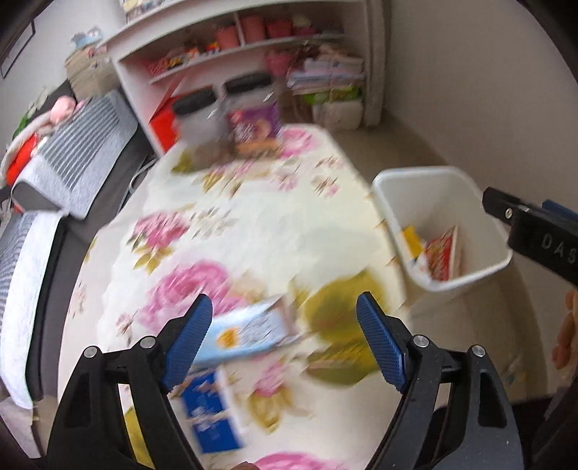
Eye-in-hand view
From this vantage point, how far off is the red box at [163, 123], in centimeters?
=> It's about 76.6 cm away.
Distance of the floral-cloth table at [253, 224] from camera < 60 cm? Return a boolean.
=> true
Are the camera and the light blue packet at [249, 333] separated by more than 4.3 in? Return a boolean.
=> true
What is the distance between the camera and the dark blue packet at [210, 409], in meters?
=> The depth is 0.175 m.
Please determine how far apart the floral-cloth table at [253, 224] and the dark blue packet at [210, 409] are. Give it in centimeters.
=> Roughly 25.7 cm in a straight line.
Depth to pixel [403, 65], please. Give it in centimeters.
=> Depth: 59.3 cm.
